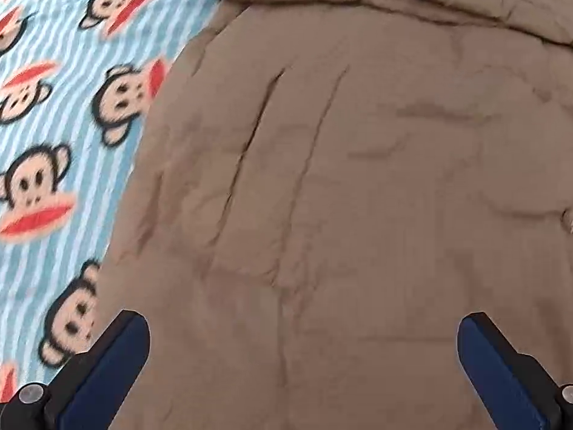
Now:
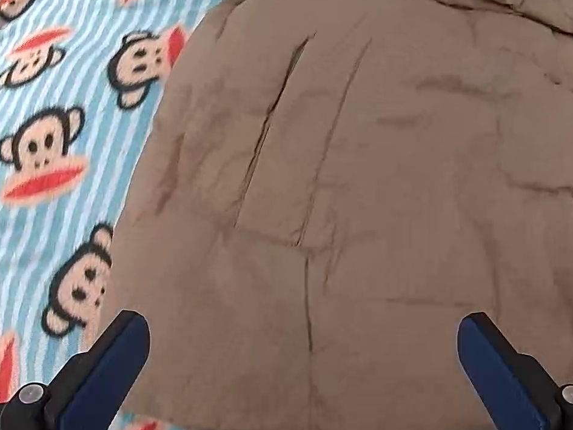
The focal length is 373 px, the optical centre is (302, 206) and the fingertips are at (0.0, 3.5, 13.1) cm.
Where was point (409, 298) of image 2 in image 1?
[383, 335]
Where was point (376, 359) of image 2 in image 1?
[351, 393]
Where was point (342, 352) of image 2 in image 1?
[317, 387]
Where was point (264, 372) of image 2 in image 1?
[241, 406]
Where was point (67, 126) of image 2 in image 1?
[55, 163]
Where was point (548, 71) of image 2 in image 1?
[537, 86]
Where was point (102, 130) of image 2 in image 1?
[88, 167]
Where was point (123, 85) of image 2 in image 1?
[107, 122]
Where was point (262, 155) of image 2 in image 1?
[237, 193]
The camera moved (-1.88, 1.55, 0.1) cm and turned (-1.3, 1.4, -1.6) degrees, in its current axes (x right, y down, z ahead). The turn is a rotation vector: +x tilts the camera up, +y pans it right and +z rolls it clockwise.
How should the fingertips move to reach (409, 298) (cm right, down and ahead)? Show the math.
Match in image 1: (383, 335)
Lens distortion: small
Corrected for the turn = (383, 335) rotated by (1.3, -1.4, 1.6) degrees = (369, 327)
Parallax in x = 369 - 409 = -40 px
Pixels from centre = 369 - 302 = 67 px
Depth = (focal length × move right - pixels from centre × move ahead) / parallax = (373 × (-1.88) - 67 × 0.1) / (-40) = (-701.24 - 6.7) / (-40) = -707.94 / (-40) = 17.7 cm
Right of the camera ≈ 5.3 cm
Down from the camera ≈ 4.6 cm
Offset = (right, down, depth) - fingertips = (5.3, 4.6, 17.7) - (0.0, 3.5, 13.1) = (5.3, 1.1, 4.6) cm
Between the fingers? no
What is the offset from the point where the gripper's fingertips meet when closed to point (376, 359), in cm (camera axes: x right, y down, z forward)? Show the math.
Match in image 1: (351, 393)
Lens distortion: large, but it has little effect on this depth
Corrected for the turn = (351, 393) rotated by (1.3, -1.4, 1.6) degrees = (336, 383)
Parallax in x = 336 - 376 = -40 px
Pixels from centre = 336 - 302 = 34 px
Depth = (focal length × move right - pixels from centre × move ahead) / parallax = (373 × (-1.88) - 34 × 0.1) / (-40) = (-701.24 - 3.4) / (-40) = -704.64 / (-40) = 17.6 cm
Right of the camera ≈ 3.7 cm
Down from the camera ≈ 7.8 cm
Offset = (right, down, depth) - fingertips = (3.7, 7.8, 17.6) - (0.0, 3.5, 13.1) = (3.7, 4.3, 4.5) cm
Between the fingers? no
